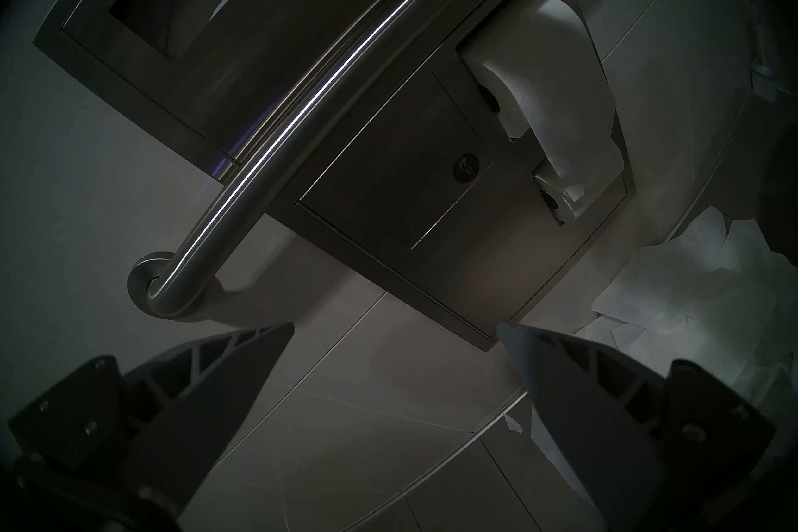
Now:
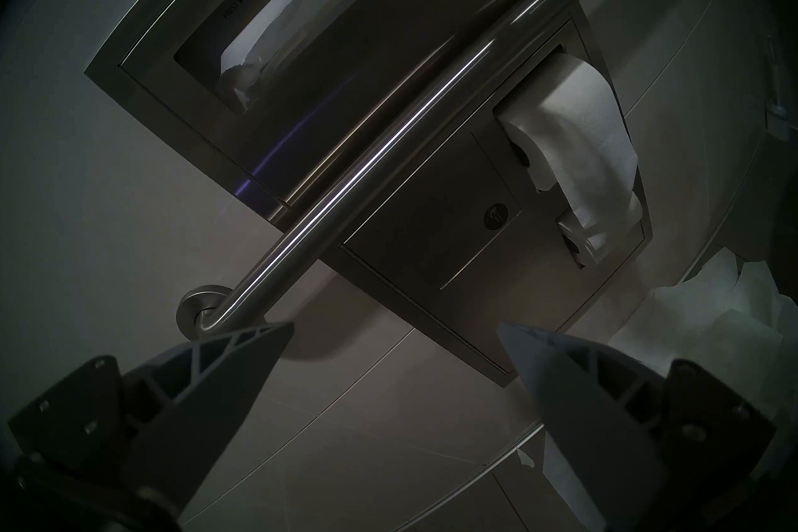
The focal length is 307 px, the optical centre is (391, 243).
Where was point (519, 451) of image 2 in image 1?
[506, 416]
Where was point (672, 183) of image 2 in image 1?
[655, 137]
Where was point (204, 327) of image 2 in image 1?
[151, 296]
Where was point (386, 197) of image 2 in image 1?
[344, 148]
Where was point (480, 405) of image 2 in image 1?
[463, 370]
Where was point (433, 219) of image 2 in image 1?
[398, 172]
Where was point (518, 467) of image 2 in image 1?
[506, 434]
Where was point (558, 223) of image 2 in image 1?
[534, 176]
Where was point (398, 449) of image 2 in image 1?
[381, 419]
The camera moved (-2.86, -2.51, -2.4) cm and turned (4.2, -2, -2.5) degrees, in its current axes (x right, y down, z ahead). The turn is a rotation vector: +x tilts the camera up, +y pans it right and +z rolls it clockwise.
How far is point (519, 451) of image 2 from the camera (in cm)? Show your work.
Same point in image 1: (506, 416)
Lens distortion: too large to triangulate
Depth by eye ≈ 74.3 cm
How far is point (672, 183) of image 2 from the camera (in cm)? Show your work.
Same point in image 1: (655, 137)
Lens distortion: too large to triangulate
Depth by eye ≈ 52.4 cm
